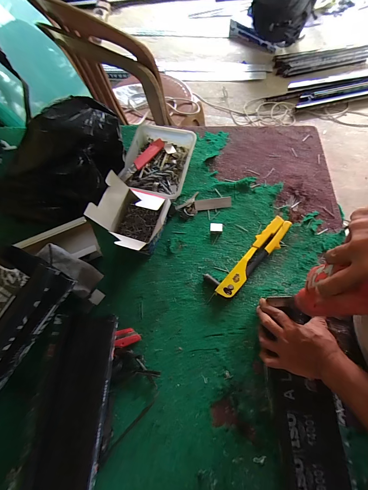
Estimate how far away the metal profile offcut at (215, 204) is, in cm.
65.1
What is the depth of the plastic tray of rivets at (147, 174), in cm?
68.1
